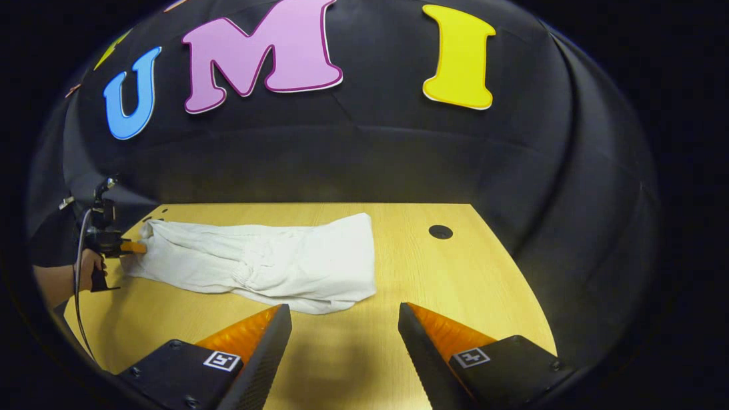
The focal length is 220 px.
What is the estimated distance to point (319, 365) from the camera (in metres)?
0.187

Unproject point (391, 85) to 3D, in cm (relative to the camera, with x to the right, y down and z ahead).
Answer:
(6.0, -27.2, 36.3)

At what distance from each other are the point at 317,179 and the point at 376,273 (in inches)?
11.52

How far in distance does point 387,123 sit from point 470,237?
13.05 inches

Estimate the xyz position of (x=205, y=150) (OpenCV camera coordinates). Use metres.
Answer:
(-0.405, -0.171, 0.425)

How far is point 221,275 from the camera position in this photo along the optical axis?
306mm

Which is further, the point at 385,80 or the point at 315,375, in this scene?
the point at 385,80

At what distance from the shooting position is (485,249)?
39.1cm

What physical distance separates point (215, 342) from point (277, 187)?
0.495 meters

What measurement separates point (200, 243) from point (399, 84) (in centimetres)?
58.9

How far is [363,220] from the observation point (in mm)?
402

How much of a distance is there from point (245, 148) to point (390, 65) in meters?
0.387

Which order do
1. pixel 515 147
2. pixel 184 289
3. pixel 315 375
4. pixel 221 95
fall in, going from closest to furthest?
pixel 315 375
pixel 184 289
pixel 221 95
pixel 515 147

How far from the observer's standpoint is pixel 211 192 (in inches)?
20.38

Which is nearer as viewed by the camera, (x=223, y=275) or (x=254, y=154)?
(x=223, y=275)

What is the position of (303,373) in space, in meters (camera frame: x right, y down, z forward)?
(-0.067, 0.232, 0.174)

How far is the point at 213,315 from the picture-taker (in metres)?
0.235

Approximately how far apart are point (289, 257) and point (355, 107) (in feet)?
1.138

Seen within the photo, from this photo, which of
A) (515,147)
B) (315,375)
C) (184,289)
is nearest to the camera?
(315,375)

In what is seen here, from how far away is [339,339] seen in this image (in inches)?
9.01

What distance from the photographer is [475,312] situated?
25.5 cm

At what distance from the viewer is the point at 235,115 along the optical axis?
0.377 metres

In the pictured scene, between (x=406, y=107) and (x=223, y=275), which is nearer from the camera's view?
(x=223, y=275)
